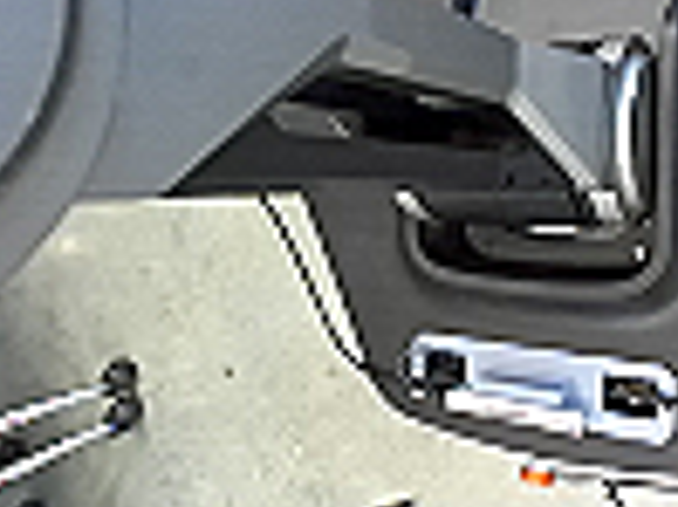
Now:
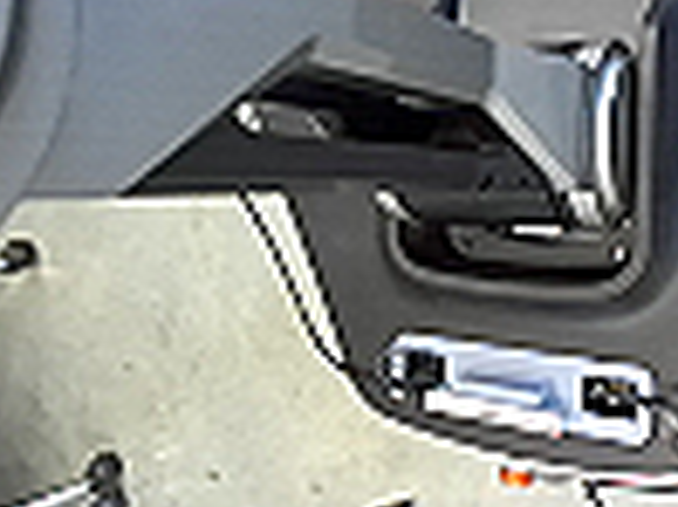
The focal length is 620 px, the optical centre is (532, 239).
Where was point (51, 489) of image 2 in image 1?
[65, 391]
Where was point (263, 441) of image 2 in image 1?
[274, 347]
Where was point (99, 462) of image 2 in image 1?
[113, 368]
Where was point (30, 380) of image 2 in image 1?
[48, 288]
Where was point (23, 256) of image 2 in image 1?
hidden
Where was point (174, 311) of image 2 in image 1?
[188, 219]
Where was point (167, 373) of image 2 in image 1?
[181, 280]
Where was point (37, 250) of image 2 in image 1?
hidden
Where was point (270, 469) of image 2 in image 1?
[280, 374]
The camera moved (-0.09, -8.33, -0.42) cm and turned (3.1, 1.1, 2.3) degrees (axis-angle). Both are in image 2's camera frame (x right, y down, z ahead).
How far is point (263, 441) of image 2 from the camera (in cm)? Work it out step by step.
In image 1: (274, 347)
Lens distortion: small
With the camera's turn undone = (274, 347) rotated by (-3.1, -1.1, -2.3) degrees = (262, 394)
Parallax in y = 394 - 441 = -47 px
Pixels from centre = 394 - 239 = 155 px
Depth = (focal length * move down - pixels from centre * move ahead) / parallax = (620 * (-8.33) - 155 * (-0.42)) / (-47) = (-5164.6 - (-65.1)) / (-47) = -5099.5 / (-47) = 108.5 cm
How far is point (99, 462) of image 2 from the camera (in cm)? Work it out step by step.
In image 1: (113, 368)
Lens distortion: small
With the camera's turn undone = (113, 368) rotated by (-3.1, -1.1, -2.3) degrees = (96, 423)
Parallax in y = 423 - 462 = -39 px
Pixels from centre = 423 - 239 = 184 px
Depth = (focal length * move down - pixels from centre * move ahead) / parallax = (620 * (-8.33) - 184 * (-0.42)) / (-39) = (-5164.6 - (-77.28)) / (-39) = -5087.32 / (-39) = 130.4 cm
